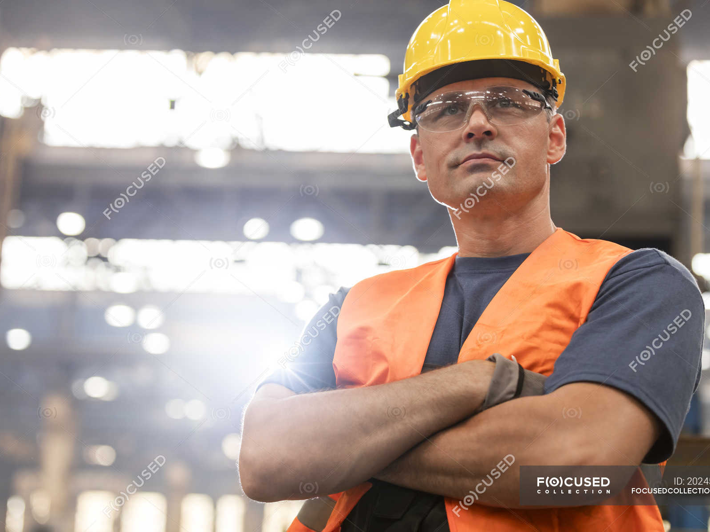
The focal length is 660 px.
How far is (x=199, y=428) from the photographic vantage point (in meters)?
25.6

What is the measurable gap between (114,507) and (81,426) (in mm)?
3202

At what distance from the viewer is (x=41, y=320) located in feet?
64.9

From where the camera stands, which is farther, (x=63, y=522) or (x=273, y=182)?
(x=63, y=522)

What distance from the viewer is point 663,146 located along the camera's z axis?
13.4 ft

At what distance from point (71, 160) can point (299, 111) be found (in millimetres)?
4406

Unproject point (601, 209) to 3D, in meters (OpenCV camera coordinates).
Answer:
(1.52, -0.35, 4.05)

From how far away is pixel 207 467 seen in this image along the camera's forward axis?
88.4 feet

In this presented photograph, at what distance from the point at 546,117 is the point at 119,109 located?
1150 cm

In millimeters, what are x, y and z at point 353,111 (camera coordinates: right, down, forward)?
(-19, -2717, 11562)

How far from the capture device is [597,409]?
4.78 feet

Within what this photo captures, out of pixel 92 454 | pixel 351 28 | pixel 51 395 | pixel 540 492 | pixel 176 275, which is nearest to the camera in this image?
pixel 540 492

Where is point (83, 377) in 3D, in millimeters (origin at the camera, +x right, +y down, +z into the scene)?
(-8232, 3385, 19952)

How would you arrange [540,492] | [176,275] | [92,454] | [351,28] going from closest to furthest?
[540,492] → [351,28] → [176,275] → [92,454]

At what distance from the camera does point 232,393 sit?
2001cm

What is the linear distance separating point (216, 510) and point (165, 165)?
18.5 m

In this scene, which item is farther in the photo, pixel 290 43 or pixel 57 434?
pixel 57 434

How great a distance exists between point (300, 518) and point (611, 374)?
96 centimetres

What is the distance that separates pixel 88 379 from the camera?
21.5 m

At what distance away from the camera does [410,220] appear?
13643 millimetres

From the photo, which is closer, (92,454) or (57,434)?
(57,434)

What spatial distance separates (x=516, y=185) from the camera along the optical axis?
2024 millimetres

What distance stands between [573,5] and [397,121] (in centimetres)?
251
